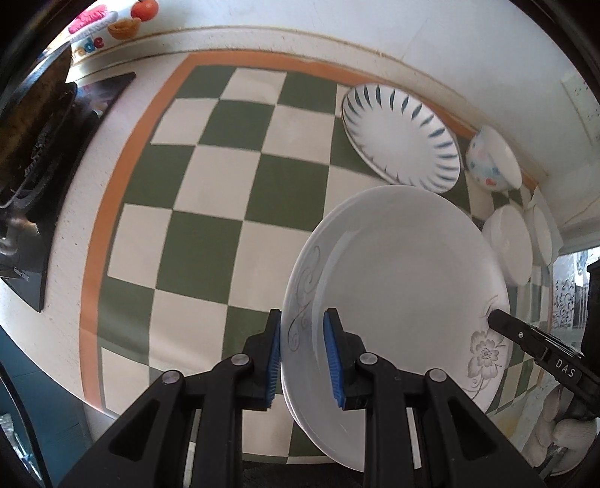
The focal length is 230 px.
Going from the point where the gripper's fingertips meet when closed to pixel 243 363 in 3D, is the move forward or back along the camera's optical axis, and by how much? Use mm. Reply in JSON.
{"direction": "back", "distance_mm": 59}

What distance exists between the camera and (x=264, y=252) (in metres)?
0.21

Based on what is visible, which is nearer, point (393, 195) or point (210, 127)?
point (393, 195)

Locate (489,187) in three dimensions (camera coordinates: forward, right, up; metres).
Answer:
(0.263, 0.291, 0.106)

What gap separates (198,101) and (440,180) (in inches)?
12.88

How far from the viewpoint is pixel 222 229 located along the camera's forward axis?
0.675 feet

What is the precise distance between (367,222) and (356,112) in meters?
0.20

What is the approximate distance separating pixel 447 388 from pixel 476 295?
5.50 inches

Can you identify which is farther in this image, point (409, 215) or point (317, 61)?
point (317, 61)

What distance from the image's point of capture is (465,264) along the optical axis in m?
0.15

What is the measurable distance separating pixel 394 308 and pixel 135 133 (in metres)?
0.34

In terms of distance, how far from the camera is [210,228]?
204mm

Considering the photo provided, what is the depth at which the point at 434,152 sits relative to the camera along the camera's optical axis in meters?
0.27

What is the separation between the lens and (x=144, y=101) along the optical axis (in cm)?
21.2

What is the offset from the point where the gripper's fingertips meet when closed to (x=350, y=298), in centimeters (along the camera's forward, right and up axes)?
(0.2, 2.8, 0.9)

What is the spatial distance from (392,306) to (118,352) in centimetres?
25.9

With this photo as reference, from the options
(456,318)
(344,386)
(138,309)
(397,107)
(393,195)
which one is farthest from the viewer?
(397,107)

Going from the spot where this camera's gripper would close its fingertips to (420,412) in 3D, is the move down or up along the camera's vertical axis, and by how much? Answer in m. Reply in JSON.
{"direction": "down", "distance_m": 0.019}

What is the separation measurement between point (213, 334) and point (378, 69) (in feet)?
1.43

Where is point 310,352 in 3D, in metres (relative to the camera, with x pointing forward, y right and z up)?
(0.116, 0.003, -0.052)

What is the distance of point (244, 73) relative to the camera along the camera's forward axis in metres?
0.24

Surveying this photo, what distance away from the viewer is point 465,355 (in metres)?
0.14

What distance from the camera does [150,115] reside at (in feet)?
0.69

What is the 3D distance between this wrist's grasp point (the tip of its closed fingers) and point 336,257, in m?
0.04

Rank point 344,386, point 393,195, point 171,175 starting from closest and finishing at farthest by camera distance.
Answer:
point 344,386, point 393,195, point 171,175

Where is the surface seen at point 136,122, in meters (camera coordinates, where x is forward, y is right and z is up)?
(0.205, -0.221, 0.175)

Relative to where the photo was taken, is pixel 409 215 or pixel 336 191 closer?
pixel 409 215
